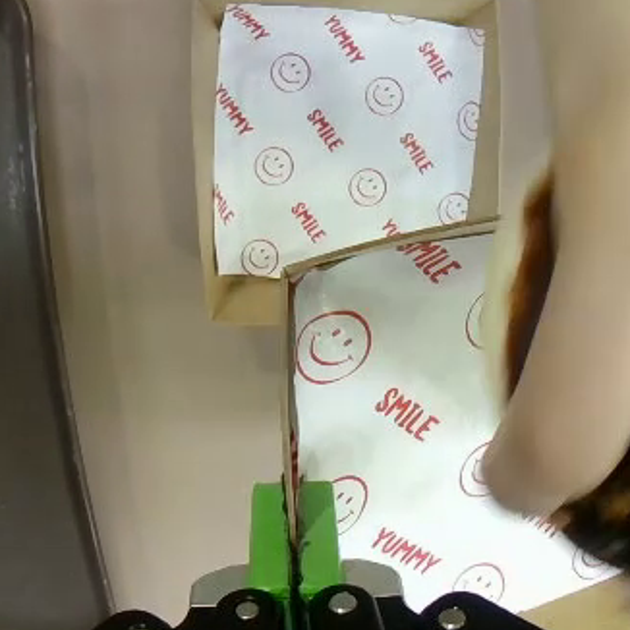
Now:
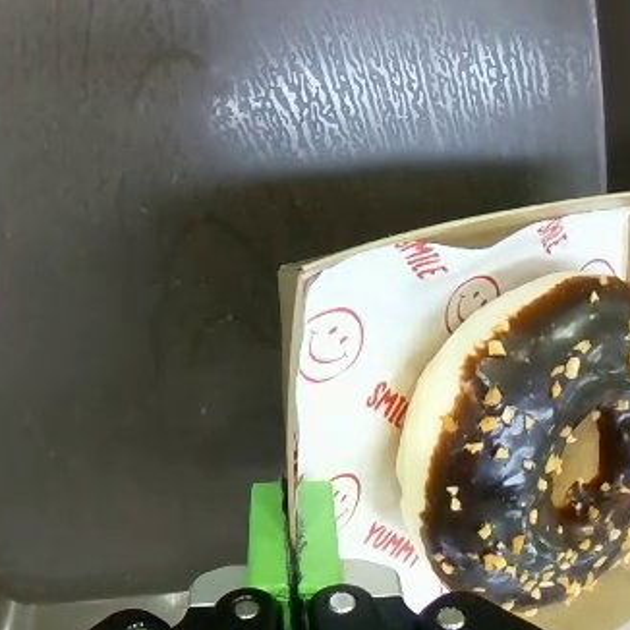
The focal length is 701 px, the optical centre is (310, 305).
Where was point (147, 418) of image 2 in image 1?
out of view
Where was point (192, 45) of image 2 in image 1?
out of view
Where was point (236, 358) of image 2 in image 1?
out of view
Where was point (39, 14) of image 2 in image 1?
out of view
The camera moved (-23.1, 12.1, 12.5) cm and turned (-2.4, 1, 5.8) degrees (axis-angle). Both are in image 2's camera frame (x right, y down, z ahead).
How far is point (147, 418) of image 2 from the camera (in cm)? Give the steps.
In image 1: out of view, so can't triangulate
Estimated depth ≈ 22.6 cm
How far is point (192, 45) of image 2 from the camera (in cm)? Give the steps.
In image 1: out of view, so can't triangulate
Estimated depth ≈ 19.1 cm
